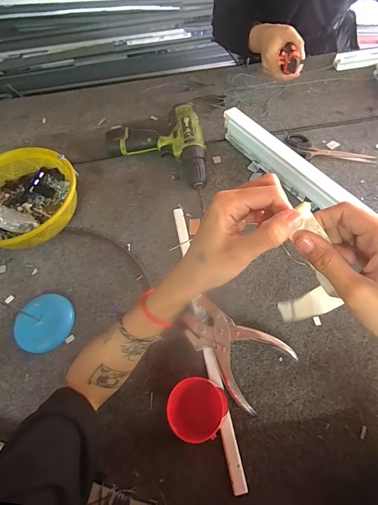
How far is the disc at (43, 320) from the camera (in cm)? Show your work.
Edges: (13, 323), (74, 323)
Physical size across the line of sight ≈ 9.0 cm
Apparent size = 74 − 13 = 61 px
Focal length ≈ 290 px
Distance = focal length × physical size ÷ apparent size = 290 × 9.0 ÷ 61 = 42.8 cm
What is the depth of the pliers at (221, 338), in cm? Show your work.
Edges: (202, 296), (255, 415)
Physical size across the line of sight ≈ 18.0 cm
Apparent size = √((255 − 202)² + (415 − 296)²) = 130 px
Distance = focal length × physical size ÷ apparent size = 290 × 18.0 ÷ 130 = 40.2 cm
